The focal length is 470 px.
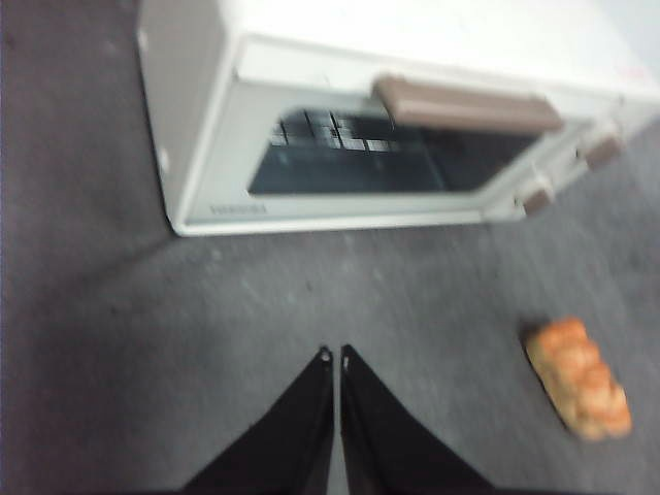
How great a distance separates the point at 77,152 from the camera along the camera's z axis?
36.5cm

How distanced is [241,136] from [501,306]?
0.33 metres

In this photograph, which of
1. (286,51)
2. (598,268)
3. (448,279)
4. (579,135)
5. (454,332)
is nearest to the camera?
(286,51)

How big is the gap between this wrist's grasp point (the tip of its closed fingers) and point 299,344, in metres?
0.24

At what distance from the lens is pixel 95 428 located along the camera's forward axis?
0.914ft

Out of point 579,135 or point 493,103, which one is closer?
point 493,103

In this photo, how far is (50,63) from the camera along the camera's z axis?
15.59 inches

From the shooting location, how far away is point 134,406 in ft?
0.96

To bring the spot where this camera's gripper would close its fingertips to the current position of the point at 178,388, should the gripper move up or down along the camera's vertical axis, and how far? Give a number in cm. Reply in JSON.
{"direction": "down", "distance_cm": 6.3}

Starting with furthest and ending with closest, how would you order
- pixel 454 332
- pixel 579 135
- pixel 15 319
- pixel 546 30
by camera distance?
pixel 454 332 → pixel 579 135 → pixel 546 30 → pixel 15 319

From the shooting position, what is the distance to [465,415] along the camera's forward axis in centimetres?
39.1

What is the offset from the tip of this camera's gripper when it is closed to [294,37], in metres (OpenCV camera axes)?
(-0.021, -0.125, 0.089)

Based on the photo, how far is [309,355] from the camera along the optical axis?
14.15 inches

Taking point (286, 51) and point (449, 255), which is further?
point (449, 255)

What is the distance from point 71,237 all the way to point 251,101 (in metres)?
0.18

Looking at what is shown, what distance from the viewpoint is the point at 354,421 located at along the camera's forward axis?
0.09m

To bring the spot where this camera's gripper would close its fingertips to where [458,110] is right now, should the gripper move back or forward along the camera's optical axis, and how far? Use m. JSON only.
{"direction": "forward", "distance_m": 0.133}

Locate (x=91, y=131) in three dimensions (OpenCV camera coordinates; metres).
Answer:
(-0.199, -0.094, 0.379)

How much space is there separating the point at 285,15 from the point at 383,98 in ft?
0.21

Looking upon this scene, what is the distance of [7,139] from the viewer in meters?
0.35

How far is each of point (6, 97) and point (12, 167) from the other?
0.226 feet

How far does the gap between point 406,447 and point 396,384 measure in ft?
1.04

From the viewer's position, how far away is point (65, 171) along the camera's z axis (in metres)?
0.35

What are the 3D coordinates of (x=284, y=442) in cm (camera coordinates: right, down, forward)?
(-0.9, 3.2, 7.8)

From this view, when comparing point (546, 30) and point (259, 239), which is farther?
point (259, 239)

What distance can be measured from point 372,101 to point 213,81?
0.291 feet

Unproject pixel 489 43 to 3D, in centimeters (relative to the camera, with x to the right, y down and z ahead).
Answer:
(9.1, -12.3, 28.4)
